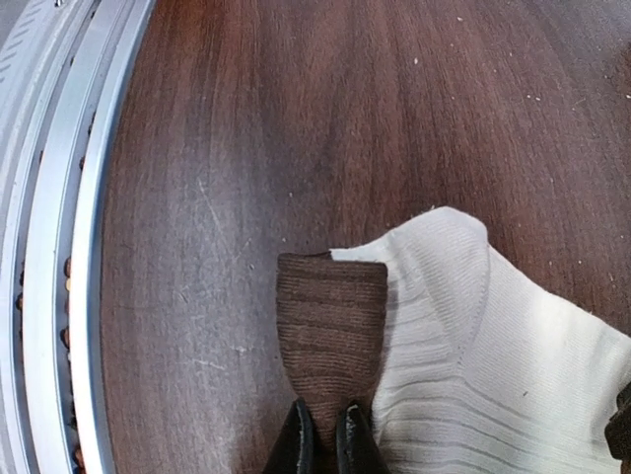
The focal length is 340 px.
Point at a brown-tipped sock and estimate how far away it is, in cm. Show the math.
Location: (329, 301)
Opposite edges: (281, 353), (380, 356)
Apparent size = sqrt((380 - 281)^2 + (356 - 353)^2) = 99 px
Real size: about 3.0 cm
Distance = focal length * real size / apparent size = 340 * 3.0 / 99 = 10.3 cm
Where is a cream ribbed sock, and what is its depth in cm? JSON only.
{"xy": [503, 379], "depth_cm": 9.6}
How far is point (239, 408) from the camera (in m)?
0.10
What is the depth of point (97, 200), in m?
0.12
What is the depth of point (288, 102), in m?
0.12
